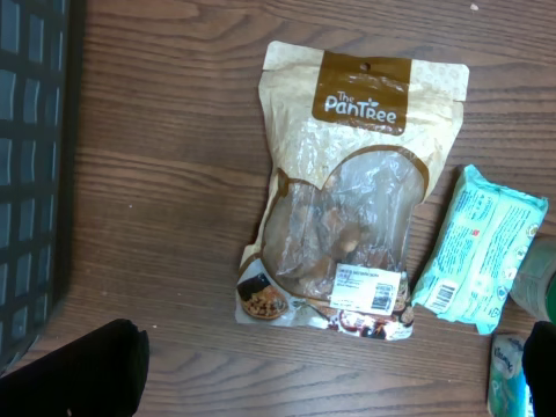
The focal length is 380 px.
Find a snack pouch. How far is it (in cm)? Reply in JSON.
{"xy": [364, 114], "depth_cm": 27.8}
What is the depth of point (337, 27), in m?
0.299
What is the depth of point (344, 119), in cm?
27.6
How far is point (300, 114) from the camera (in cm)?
27.3
